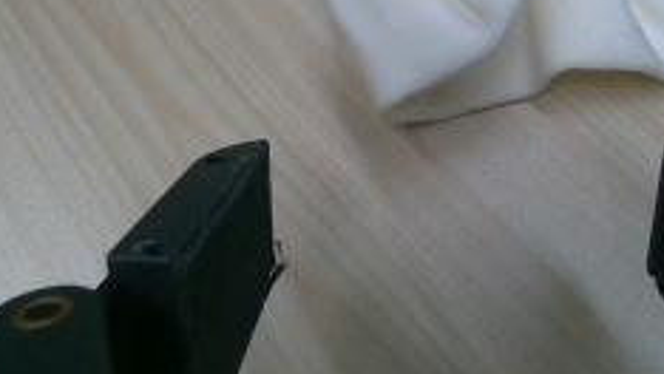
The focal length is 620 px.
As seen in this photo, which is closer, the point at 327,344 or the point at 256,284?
the point at 256,284

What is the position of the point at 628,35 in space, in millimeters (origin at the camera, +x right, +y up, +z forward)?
(65, 33, 126)

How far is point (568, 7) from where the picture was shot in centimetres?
13.0

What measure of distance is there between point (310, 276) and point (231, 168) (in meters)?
0.047

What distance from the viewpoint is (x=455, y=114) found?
0.136 meters

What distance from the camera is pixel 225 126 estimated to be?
14.2 centimetres

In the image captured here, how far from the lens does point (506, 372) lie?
0.382 ft

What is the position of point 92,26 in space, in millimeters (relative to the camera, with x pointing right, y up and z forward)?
(-58, 39, 155)

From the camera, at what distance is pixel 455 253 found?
12.6cm

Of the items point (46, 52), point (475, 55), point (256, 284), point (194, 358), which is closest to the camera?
point (194, 358)

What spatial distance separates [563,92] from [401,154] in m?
0.041

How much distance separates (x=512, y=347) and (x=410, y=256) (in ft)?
0.087

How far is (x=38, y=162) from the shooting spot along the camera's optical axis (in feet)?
0.470

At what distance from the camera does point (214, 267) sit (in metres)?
0.075

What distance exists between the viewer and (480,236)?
12.6 cm

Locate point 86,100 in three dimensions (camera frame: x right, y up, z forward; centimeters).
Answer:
(-5.6, 2.0, 14.8)

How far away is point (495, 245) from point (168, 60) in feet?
0.285

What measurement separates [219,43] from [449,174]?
0.209 feet

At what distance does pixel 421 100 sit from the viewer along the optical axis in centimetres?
12.6

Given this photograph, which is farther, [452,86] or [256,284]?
[452,86]

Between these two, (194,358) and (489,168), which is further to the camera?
(489,168)

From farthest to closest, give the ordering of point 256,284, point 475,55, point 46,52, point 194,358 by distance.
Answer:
point 46,52 → point 475,55 → point 256,284 → point 194,358
